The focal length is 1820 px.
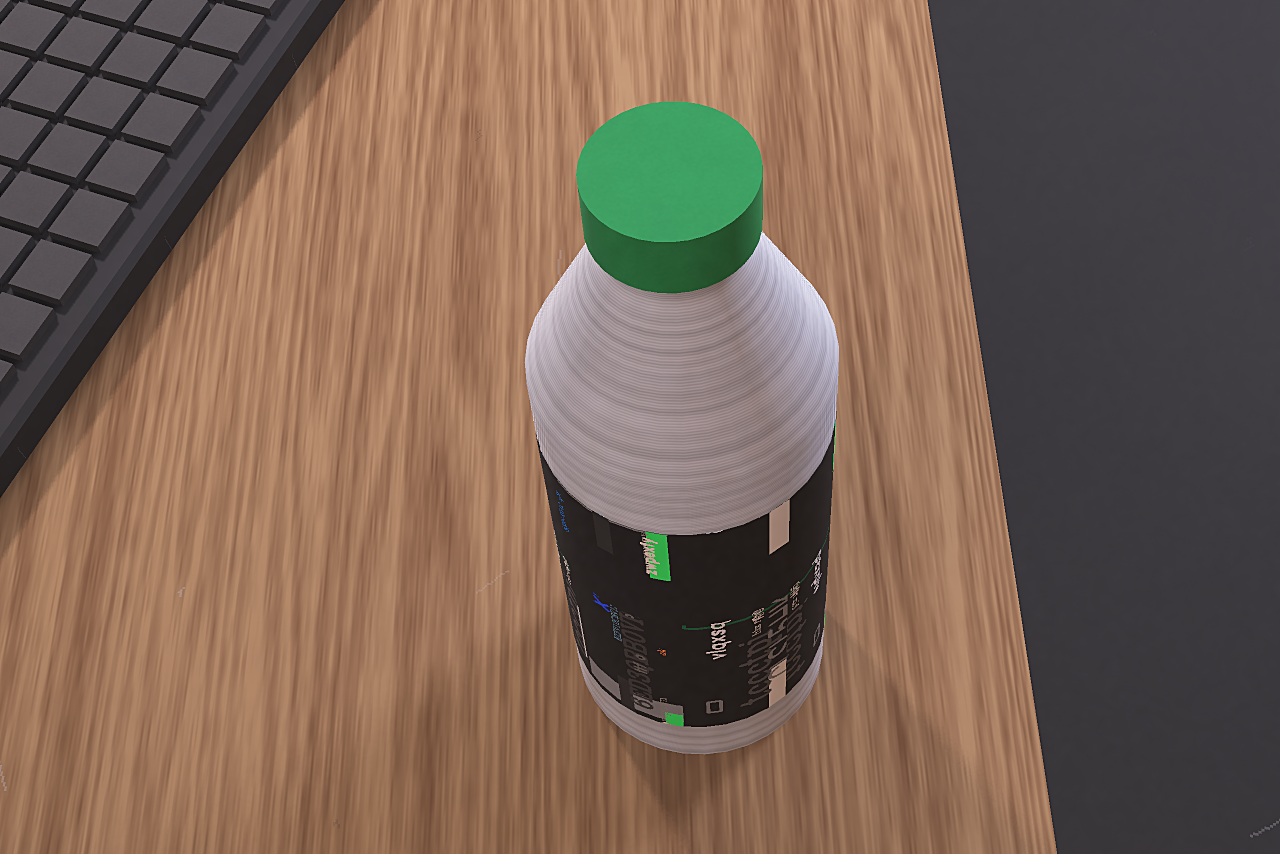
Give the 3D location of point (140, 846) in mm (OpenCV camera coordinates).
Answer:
(-112, 94, 410)

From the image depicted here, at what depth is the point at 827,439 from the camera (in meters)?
0.338

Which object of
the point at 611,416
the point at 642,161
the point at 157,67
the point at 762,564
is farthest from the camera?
the point at 157,67

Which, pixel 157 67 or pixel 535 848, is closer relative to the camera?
pixel 535 848

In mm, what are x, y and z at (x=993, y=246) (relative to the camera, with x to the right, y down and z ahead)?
(95, -49, 491)

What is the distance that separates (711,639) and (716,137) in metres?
0.115

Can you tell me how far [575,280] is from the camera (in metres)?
0.315

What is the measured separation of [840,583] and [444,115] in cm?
18.9

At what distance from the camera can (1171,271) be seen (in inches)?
19.02

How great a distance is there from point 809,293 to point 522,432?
0.500ft

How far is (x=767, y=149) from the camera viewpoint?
0.515 m

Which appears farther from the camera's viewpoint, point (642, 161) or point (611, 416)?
point (611, 416)

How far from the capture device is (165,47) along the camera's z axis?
1.729 feet

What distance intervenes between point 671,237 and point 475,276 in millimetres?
216

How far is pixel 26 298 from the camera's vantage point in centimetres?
48.2

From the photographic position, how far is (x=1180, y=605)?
1.407 ft

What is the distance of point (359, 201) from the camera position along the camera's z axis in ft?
1.682
